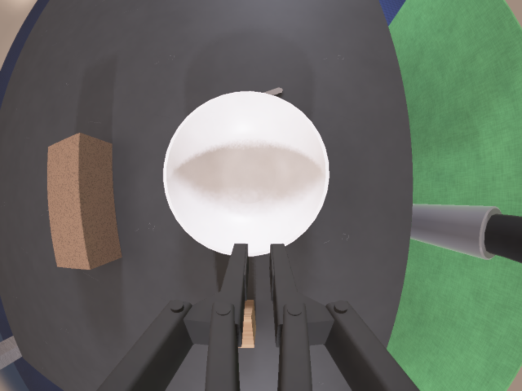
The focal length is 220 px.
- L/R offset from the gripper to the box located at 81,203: 7.8 in to the left.
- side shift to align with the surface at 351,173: 4.2 in to the right.
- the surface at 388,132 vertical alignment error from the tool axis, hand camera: 2.0 in up.
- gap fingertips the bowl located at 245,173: 6.0 in.
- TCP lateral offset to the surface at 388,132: 6.5 in to the right.
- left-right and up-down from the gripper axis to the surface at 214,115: 1.8 in to the left, 2.5 in up.
